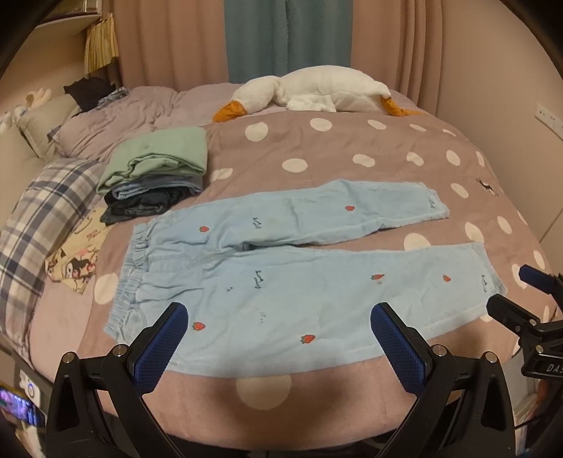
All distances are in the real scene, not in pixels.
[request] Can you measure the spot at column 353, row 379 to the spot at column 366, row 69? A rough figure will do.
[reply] ~156 centimeters
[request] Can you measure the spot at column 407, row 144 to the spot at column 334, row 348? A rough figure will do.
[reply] ~65 centimeters
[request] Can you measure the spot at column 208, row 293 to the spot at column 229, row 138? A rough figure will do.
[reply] ~46 centimeters
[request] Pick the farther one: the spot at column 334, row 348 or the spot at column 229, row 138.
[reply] the spot at column 229, row 138
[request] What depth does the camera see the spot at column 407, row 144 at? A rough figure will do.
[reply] ~57 centimeters
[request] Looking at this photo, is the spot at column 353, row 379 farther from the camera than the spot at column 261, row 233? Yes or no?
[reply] no
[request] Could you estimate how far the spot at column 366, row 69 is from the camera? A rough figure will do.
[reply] ~99 centimeters
